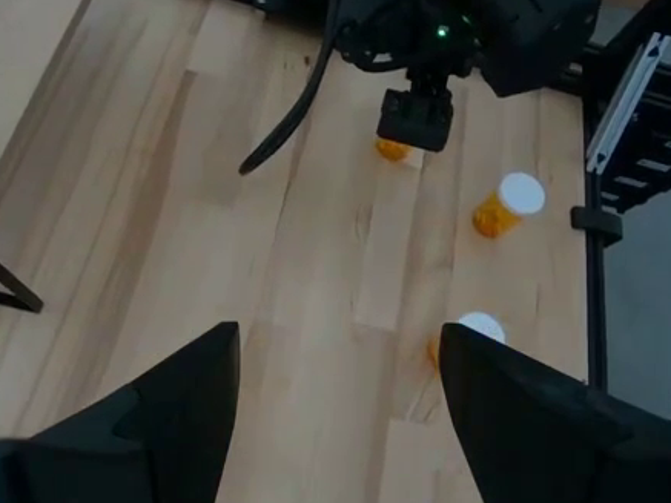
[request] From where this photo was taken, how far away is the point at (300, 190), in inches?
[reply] roughly 20.3 in
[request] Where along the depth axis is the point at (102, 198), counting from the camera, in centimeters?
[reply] roughly 46.6 cm
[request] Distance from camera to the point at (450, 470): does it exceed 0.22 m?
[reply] yes
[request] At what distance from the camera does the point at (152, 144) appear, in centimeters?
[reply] roughly 49.9 cm
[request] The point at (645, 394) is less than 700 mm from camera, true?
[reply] no
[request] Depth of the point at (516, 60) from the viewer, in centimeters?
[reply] roughly 31.3 cm
